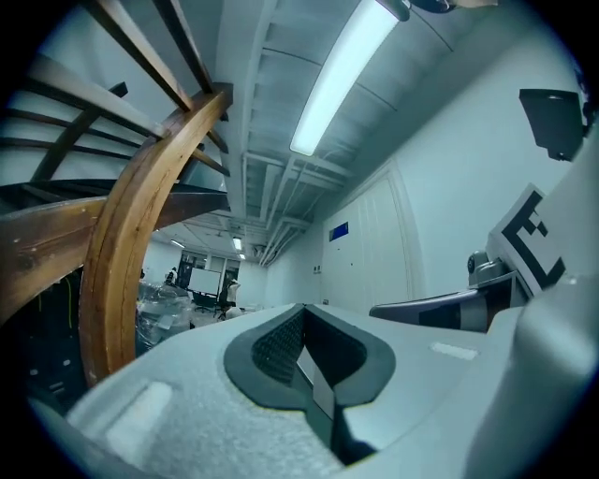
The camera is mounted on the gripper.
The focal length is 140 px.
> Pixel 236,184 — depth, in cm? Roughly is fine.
154 centimetres from the camera.
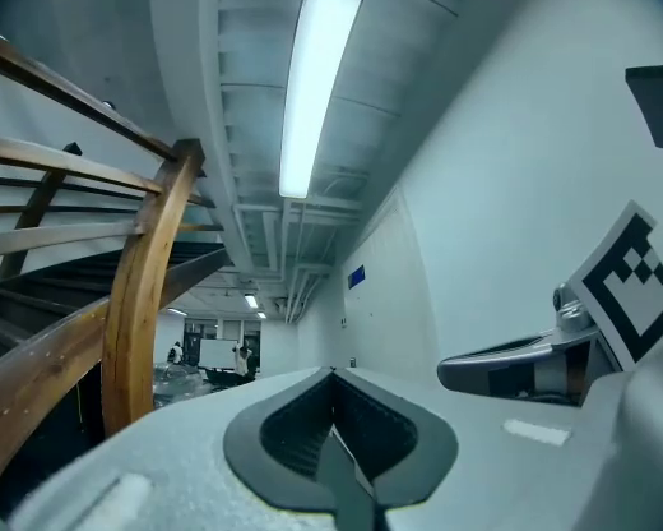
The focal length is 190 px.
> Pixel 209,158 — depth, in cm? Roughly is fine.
97 centimetres from the camera.
